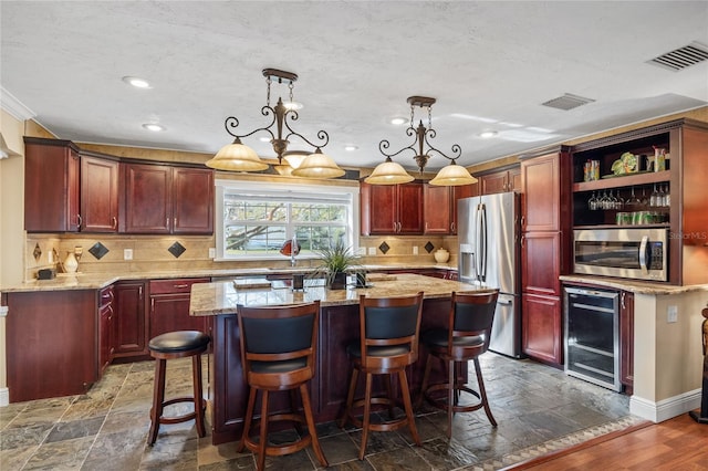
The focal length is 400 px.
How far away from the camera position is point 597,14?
204 centimetres

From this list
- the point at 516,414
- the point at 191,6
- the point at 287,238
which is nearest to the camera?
the point at 191,6

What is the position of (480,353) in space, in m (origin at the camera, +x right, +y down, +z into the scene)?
(0.87, 0.81, 2.72)

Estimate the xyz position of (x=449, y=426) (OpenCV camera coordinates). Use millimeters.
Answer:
(633, 1262, 2619)

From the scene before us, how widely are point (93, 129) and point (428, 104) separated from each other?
11.3 feet

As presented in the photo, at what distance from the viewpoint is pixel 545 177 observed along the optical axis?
165 inches

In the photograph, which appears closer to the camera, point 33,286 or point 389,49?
point 389,49

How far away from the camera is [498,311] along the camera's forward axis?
183 inches

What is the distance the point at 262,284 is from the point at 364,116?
180 cm

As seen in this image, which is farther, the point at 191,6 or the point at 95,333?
the point at 95,333

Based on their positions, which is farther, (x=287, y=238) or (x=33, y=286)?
(x=287, y=238)

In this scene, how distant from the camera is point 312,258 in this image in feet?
18.9

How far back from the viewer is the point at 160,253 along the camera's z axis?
501 cm

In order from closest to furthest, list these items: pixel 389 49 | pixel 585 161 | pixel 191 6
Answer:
pixel 191 6
pixel 389 49
pixel 585 161

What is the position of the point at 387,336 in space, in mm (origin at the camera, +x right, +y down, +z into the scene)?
(208, 624, 2441)

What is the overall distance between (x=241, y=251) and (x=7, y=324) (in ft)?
8.61

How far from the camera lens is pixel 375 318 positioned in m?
2.41

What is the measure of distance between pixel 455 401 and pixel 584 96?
8.80ft

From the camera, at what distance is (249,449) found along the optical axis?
95.2 inches

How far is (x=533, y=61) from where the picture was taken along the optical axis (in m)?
2.57

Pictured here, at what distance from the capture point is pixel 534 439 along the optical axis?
265cm

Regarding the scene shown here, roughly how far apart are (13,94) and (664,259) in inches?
211

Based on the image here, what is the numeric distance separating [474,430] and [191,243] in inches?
157
